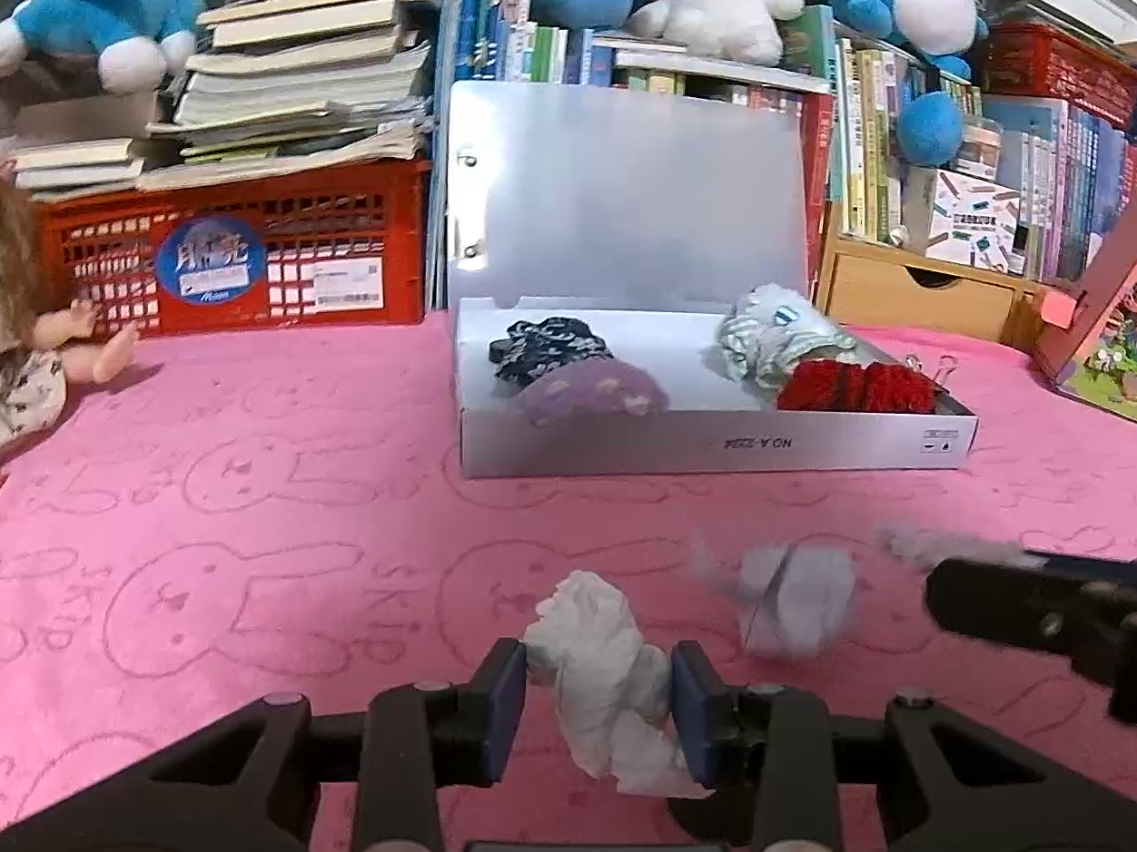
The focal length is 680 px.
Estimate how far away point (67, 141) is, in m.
0.381
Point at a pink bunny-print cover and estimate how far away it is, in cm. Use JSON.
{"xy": [263, 515], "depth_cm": 27.5}
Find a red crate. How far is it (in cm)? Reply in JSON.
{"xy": [364, 209], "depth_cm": 48.6}
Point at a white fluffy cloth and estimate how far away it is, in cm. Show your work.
Pixel: (587, 647)
Edge pixels: (560, 583), (661, 795)
Apparent size = sqrt((661 - 560)^2 + (795 - 583)^2) = 235 px
Actual size ≈ 5.7 cm
Depth = focal length * actual size / apparent size = 680 * 5.7 / 235 = 16.5 cm
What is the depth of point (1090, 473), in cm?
40.4
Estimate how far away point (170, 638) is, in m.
0.205
